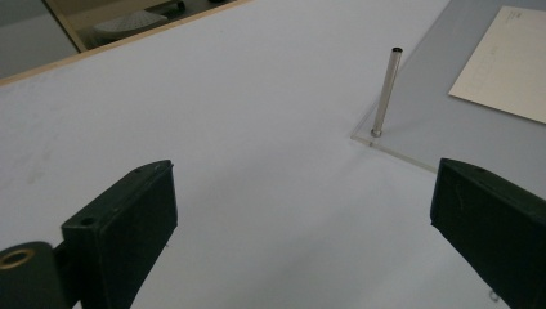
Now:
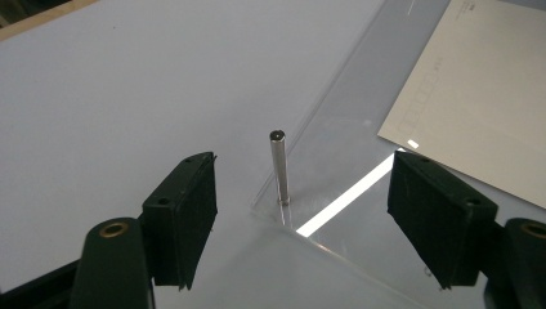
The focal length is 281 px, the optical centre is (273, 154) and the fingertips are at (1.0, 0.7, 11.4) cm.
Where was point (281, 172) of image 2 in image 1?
[384, 98]
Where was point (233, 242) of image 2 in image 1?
[337, 159]
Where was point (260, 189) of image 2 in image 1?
[356, 126]
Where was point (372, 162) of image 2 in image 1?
[447, 112]
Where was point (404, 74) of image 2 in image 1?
[466, 56]
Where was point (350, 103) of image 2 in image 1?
[422, 75]
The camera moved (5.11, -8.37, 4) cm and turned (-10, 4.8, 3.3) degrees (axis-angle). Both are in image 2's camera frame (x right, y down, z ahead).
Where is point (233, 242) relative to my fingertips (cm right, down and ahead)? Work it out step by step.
Same point in image 1: (337, 159)
Lens distortion: small
Corrected for the turn = (337, 159) rotated by (10, -4.8, -3.3) degrees = (312, 107)
Disparity in y = 107 - 242 = -135 px
Pixels from centre = 107 - 154 = -47 px
Depth = (focal length · move down - pixels from centre · move ahead) / disparity = (281 · (-8.37) - (-47) · 4) / (-135) = (-2351.97 - (-188)) / (-135) = -2163.97 / (-135) = 16.0 cm
Right of the camera = (x - centre x) · depth / focal length = (233 - 273) · 16.0 / 281 = -2.3 cm
Down from the camera = (y - centre y) · depth / focal length = (242 - 154) · 16.0 / 281 = 5.0 cm
From the fingertips = (right, down, depth) - fingertips = (-2.3, 5.0, 16.0) - (1.0, 0.7, 11.4) = (-3.3, 4.3, 4.6) cm
Would closing now pinch that exact spot? no
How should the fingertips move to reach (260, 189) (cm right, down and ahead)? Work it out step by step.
Same point in image 1: (356, 126)
Lens distortion: small
Corrected for the turn = (356, 126) rotated by (10, -4.8, -3.3) degrees = (330, 72)
Disparity in y = 72 - 189 = -117 px
Pixels from centre = 72 - 154 = -82 px
Depth = (focal length · move down - pixels from centre · move ahead) / disparity = (281 · (-8.37) - (-82) · 4) / (-117) = (-2351.97 - (-328)) / (-117) = -2023.97 / (-117) = 17.3 cm
Right of the camera = (x - centre x) · depth / focal length = (260 - 273) · 17.3 / 281 = -0.8 cm
Down from the camera = (y - centre y) · depth / focal length = (189 - 154) · 17.3 / 281 = 2.2 cm
From the fingertips = (right, down, depth) - fingertips = (-0.8, 2.2, 17.3) - (1.0, 0.7, 11.4) = (-1.8, 1.5, 5.9) cm
Would closing now pinch that exact spot? no
